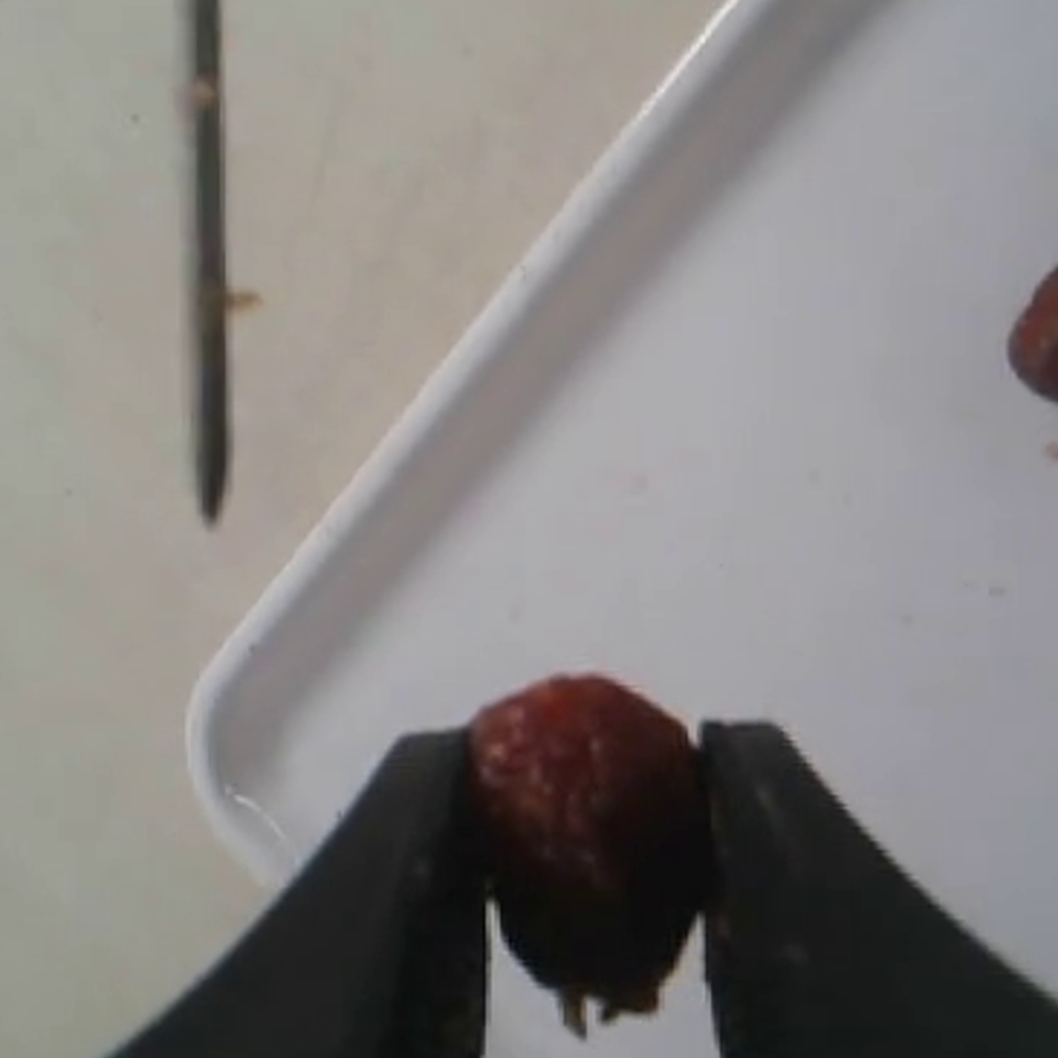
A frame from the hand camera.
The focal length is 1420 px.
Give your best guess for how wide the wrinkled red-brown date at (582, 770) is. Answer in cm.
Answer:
1.7 cm
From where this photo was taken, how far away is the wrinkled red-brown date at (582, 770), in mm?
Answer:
107 mm
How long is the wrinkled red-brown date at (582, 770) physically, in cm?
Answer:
2.5 cm
